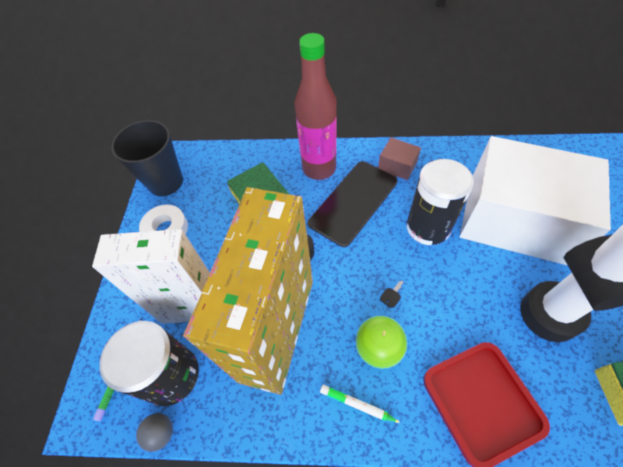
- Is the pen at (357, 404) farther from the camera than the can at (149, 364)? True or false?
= True.
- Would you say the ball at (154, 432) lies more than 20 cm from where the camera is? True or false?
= True.
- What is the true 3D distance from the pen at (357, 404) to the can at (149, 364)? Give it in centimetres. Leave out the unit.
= 24.0
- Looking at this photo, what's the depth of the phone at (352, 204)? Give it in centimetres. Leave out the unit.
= 61.3
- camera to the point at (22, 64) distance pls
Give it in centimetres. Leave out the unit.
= 224.0
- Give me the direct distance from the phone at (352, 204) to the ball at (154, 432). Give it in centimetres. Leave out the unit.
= 40.4
